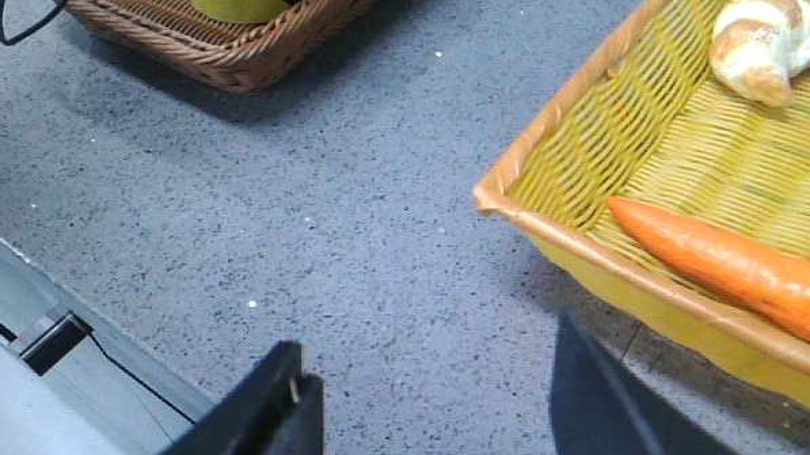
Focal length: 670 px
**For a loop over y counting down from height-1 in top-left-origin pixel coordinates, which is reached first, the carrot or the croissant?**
the carrot

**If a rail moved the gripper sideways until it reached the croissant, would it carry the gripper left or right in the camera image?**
right

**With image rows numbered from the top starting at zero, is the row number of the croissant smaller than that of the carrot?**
yes

